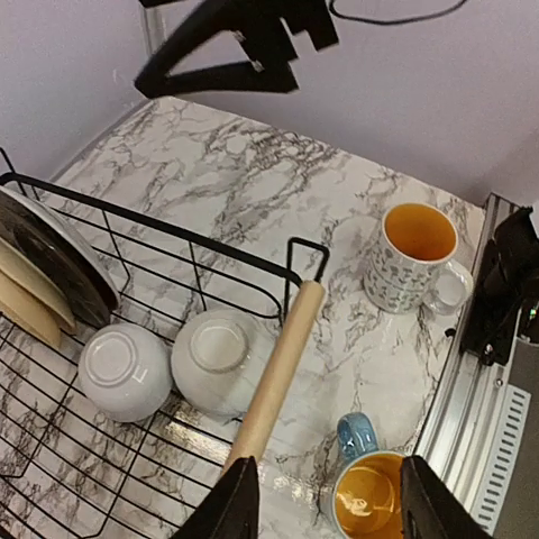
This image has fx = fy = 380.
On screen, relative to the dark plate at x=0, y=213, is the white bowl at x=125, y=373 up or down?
down
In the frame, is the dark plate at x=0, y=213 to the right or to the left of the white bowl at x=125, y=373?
left
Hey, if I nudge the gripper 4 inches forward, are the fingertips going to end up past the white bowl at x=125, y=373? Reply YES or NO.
NO
